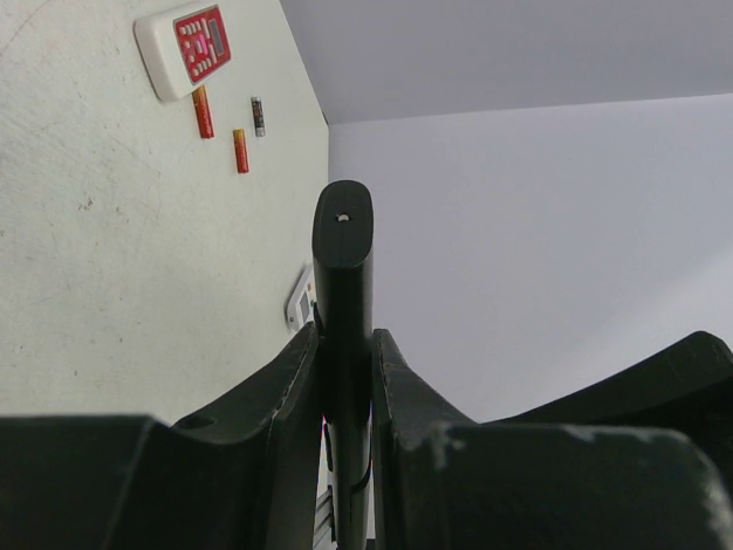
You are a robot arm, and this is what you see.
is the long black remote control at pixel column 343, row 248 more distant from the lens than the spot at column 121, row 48 no
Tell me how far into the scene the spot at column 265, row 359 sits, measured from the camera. 20.7 inches
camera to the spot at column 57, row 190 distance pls 9.2 inches
